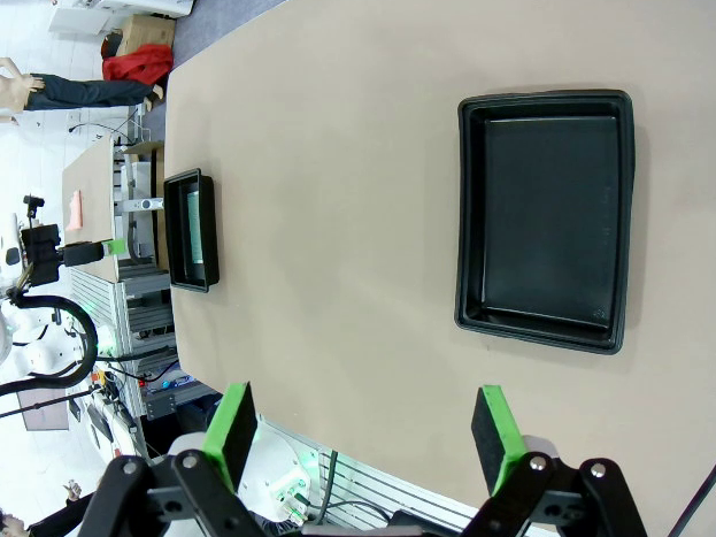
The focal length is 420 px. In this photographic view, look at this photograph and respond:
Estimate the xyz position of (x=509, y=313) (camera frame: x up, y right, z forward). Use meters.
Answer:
(-0.038, 0.129, 0.333)

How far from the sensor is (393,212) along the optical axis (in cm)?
40.2

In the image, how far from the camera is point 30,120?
2.197 meters

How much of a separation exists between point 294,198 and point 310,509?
2.050 feet

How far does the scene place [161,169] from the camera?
1.729m

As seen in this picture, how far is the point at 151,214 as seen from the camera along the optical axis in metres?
2.023

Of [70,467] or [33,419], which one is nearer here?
[33,419]

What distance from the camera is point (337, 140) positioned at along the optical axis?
0.437 meters

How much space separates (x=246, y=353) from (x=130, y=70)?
2.603 metres

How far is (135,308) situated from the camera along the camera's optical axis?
206.3cm

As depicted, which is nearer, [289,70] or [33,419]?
[289,70]

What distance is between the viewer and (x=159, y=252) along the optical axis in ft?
6.238

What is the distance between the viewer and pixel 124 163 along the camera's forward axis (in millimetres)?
2064

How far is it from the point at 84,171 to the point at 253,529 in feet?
6.882

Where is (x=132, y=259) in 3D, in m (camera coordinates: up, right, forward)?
(0.058, -1.277, 2.090)

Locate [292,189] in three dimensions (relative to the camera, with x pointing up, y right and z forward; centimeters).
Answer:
(9.7, -8.0, 49.0)

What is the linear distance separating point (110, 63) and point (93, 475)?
300.8 cm

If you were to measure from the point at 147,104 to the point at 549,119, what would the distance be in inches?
121.23

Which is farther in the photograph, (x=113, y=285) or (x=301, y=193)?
(x=113, y=285)

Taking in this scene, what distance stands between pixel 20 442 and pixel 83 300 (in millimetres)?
1388

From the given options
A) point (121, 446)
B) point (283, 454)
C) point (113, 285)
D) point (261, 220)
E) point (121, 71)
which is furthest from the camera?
point (121, 71)

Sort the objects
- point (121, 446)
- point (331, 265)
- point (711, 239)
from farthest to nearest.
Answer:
point (121, 446)
point (331, 265)
point (711, 239)

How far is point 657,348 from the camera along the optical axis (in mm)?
255
